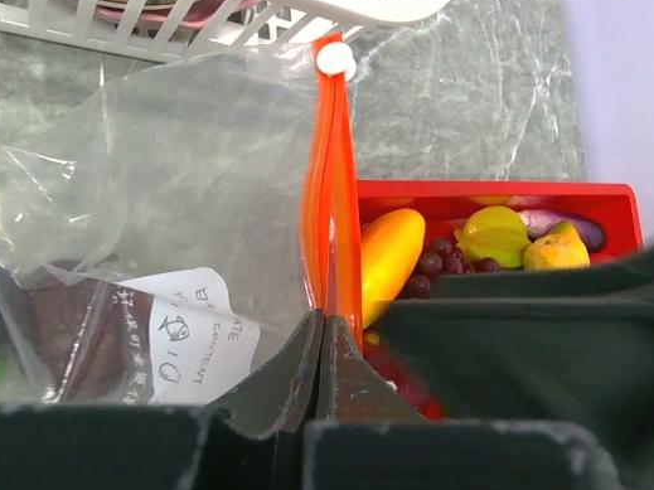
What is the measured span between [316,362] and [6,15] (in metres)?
0.313

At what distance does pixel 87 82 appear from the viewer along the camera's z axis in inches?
13.38

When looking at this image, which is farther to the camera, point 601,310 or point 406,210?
point 406,210

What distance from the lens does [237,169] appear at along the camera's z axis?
38.8 cm

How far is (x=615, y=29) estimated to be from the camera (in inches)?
26.00

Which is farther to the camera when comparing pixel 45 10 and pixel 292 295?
pixel 292 295

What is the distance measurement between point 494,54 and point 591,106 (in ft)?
0.671

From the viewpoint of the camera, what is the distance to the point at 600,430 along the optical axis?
0.125m

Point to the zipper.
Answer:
[328, 188]

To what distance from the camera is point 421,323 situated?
147 millimetres

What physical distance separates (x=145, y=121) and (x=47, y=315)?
147mm

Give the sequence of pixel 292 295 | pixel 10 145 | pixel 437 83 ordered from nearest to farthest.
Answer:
pixel 10 145 → pixel 292 295 → pixel 437 83

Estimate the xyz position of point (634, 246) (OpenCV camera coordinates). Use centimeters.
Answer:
(36.0, 0.1, 55.9)

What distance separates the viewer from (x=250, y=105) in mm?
403

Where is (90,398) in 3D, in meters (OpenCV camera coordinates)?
(-0.149, 0.097, 0.310)

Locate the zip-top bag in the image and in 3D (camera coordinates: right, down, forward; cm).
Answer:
(173,175), at (-11.0, -5.0, 36.1)

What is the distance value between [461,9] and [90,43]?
0.413 metres

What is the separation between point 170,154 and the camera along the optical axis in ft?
1.189

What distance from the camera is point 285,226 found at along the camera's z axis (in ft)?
1.323
